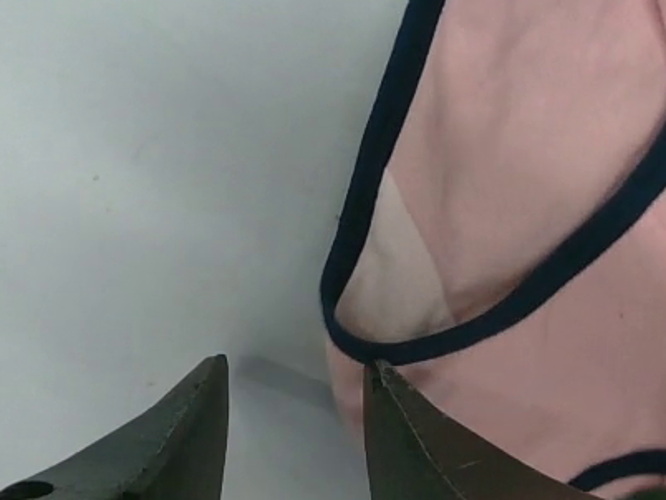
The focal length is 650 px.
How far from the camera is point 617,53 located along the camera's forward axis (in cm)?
15.1

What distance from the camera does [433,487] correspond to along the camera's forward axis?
76mm

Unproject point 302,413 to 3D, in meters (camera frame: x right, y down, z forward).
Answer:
(-0.008, 0.042, 0.164)

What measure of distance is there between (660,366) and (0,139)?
17.3cm

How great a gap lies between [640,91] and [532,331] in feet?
0.202

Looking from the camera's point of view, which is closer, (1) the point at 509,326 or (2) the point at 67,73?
(2) the point at 67,73

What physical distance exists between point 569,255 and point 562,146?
2.7 centimetres

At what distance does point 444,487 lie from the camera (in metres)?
0.075

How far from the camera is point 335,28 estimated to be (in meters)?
0.138

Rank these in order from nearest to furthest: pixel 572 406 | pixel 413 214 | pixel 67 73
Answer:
pixel 67 73 < pixel 413 214 < pixel 572 406

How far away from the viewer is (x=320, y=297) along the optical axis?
0.155 meters

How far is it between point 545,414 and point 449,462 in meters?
0.100

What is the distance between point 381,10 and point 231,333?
0.079 m

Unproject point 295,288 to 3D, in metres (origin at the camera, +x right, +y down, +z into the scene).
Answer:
(-0.009, 0.009, 0.154)

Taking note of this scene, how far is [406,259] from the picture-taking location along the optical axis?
0.156 metres

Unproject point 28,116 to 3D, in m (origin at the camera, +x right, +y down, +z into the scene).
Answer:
(-0.063, -0.028, 0.132)

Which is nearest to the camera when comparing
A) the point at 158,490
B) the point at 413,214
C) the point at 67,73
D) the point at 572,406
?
the point at 158,490

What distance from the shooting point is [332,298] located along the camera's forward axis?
156 mm

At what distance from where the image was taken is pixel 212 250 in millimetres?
148

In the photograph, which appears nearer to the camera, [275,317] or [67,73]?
[67,73]

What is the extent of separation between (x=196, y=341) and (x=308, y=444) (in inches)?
1.64

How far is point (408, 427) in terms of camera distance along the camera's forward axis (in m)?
0.098

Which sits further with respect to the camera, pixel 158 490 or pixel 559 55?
pixel 559 55
